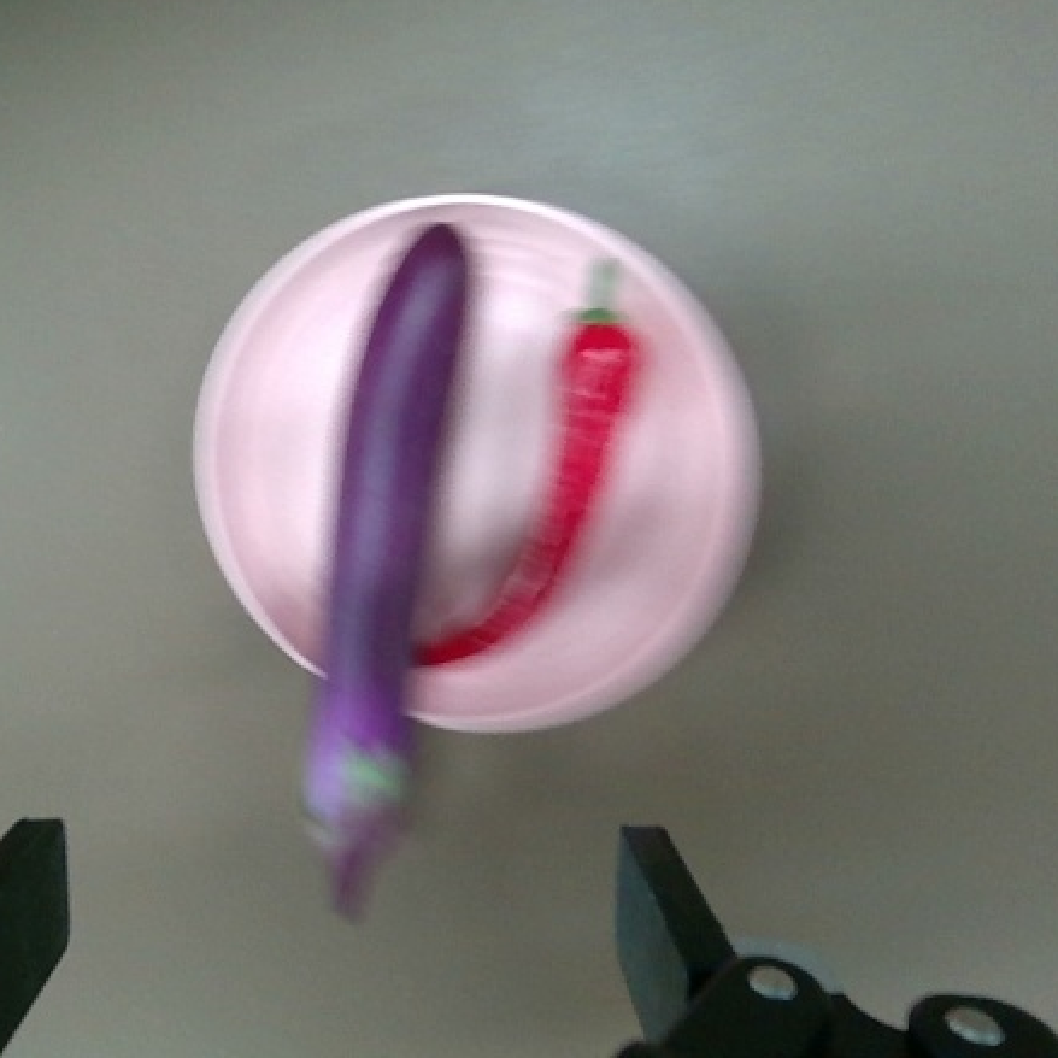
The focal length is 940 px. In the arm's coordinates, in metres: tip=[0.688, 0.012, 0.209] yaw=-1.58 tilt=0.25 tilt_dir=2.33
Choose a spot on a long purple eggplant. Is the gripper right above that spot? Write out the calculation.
Long purple eggplant: at (394, 432)
Spot straight below the gripper: (473, 515)
Error right in the picture: about -0.022 m
Error up in the picture: about 0.040 m
Picture right, in the arm's axes = (cos(yaw), sin(yaw)) = (cos(-1.58), sin(-1.58)) = (-0.009, -1.000)
Picture up, in the arm's axes = (-sin(yaw), cos(yaw)) = (1.000, -0.009)
Move = error right * picture right + error up * picture up = -0.022 * (-0.009, -1.000) + 0.040 * (1.000, -0.009) = (0.040, 0.022) m
New position = tip + move = (0.688, 0.012) + (0.040, 0.022) = (0.728, 0.034) m
Length of the move = sqrt(0.040^2 + 0.022^2) = 0.046 m
Lined up (within 0.02 m)? 0.046 >= 0.02, so no
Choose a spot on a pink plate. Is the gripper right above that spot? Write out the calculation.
Pink plate: at (656, 562)
Spot straight below the gripper: (473, 515)
Error right in the picture: about 0.068 m
Error up in the picture: about -0.013 m
Picture right, in the arm's axes = (cos(yaw), sin(yaw)) = (cos(-1.58), sin(-1.58)) = (-0.009, -1.000)
Picture up, in the arm's axes = (-sin(yaw), cos(yaw)) = (1.000, -0.009)
Move = error right * picture right + error up * picture up = 0.068 * (-0.009, -1.000) + (-0.013) * (1.000, -0.009) = (-0.014, -0.068) m
New position = tip + move = (0.688, 0.012) + (-0.014, -0.068) = (0.674, -0.056) m
Length of the move = sqrt((-0.014)^2 + (-0.068)^2) = 0.069 m
Lined up (within 0.02 m)? 0.069 >= 0.02, so no
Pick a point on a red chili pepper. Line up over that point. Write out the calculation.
Red chili pepper: at (598, 369)
Spot straight below the gripper: (473, 515)
Error right in the picture: about 0.044 m
Error up in the picture: about 0.058 m
Picture right, in the arm's axes = (cos(yaw), sin(yaw)) = (cos(-1.58), sin(-1.58)) = (-0.009, -1.000)
Picture up, in the arm's axes = (-sin(yaw), cos(yaw)) = (1.000, -0.009)
Move = error right * picture right + error up * picture up = 0.044 * (-0.009, -1.000) + 0.058 * (1.000, -0.009) = (0.058, -0.045) m
New position = tip + move = (0.688, 0.012) + (0.058, -0.045) = (0.746, -0.033) m
Length of the move = sqrt(0.058^2 + (-0.045)^2) = 0.073 m
Lined up before the move (within 0.02 m)? 0.073 >= 0.02, so no
